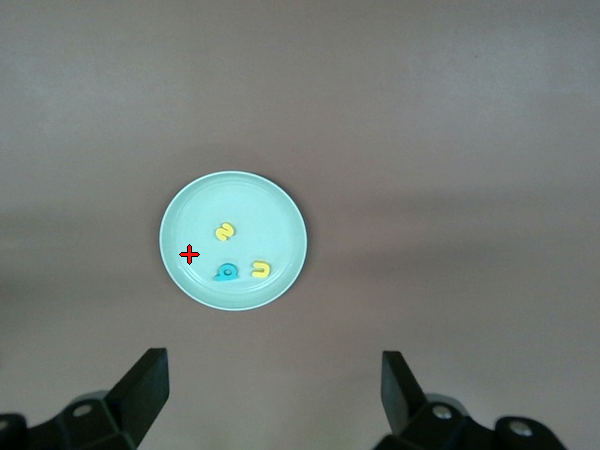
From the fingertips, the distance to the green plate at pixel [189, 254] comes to 38cm.
